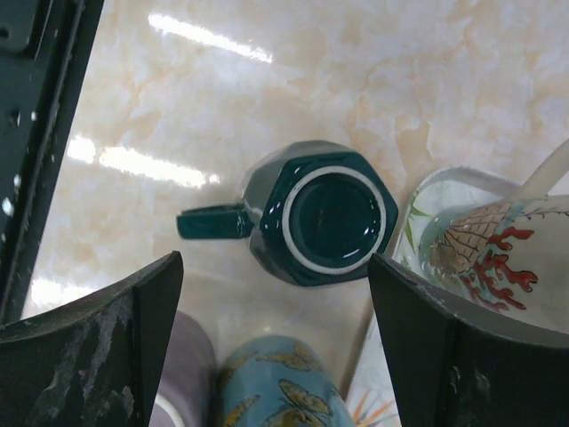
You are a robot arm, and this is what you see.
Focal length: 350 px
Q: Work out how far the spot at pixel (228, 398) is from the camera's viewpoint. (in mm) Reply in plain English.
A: The estimated depth of the spot at pixel (228, 398) from the camera is 205 mm.
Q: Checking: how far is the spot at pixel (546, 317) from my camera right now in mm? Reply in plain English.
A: The depth of the spot at pixel (546, 317) is 150 mm.
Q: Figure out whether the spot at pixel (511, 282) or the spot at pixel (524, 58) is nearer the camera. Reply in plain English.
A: Looking at the spot at pixel (524, 58) and the spot at pixel (511, 282), what sits nearer the lens is the spot at pixel (511, 282).
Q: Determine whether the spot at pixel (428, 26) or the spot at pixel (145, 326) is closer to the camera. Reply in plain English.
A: Of the two, the spot at pixel (428, 26) and the spot at pixel (145, 326), the one nearest the camera is the spot at pixel (145, 326).
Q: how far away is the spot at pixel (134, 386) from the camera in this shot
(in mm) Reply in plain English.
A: From the viewpoint of this photo, the spot at pixel (134, 386) is 100 mm away.
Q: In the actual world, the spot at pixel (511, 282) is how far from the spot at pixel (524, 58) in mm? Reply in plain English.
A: The spot at pixel (511, 282) and the spot at pixel (524, 58) sit about 213 mm from each other.
